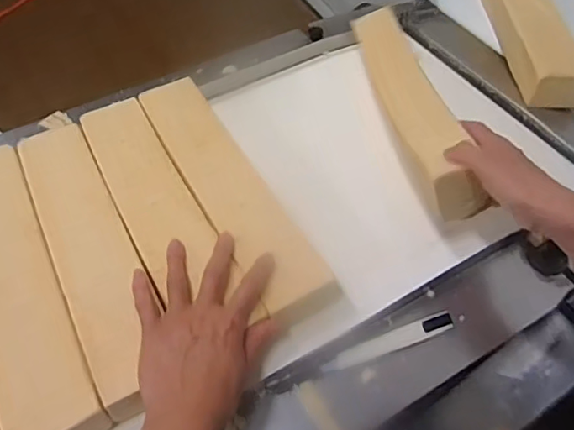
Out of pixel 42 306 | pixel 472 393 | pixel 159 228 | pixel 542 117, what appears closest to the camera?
pixel 42 306

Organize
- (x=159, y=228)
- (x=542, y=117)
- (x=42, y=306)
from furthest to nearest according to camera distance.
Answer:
1. (x=542, y=117)
2. (x=159, y=228)
3. (x=42, y=306)

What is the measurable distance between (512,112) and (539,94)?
0.139 ft

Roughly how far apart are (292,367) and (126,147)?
1.046ft

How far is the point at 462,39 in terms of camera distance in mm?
872

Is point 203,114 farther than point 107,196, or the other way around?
point 203,114

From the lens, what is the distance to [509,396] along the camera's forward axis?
2.071 feet

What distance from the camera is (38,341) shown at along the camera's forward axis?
19.37 inches

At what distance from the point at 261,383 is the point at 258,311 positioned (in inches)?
2.69

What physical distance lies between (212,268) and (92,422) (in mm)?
161

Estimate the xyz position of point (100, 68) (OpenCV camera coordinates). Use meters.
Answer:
(-0.754, -0.595, 2.099)

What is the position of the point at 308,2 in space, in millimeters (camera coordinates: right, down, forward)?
(101, -1041, 2514)

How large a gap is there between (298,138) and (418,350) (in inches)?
13.95

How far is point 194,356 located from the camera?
44.4cm

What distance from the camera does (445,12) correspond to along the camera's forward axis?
3.099ft

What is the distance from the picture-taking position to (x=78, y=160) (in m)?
0.619

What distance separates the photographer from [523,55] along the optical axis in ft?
2.490

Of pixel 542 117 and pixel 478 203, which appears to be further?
pixel 542 117

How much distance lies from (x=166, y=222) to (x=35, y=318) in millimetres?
151

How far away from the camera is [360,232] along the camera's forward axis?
61.4cm

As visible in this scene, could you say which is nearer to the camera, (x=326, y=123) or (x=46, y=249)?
(x=46, y=249)

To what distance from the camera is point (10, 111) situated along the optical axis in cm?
202.6

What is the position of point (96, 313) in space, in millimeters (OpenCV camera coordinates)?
(-179, 91, 508)
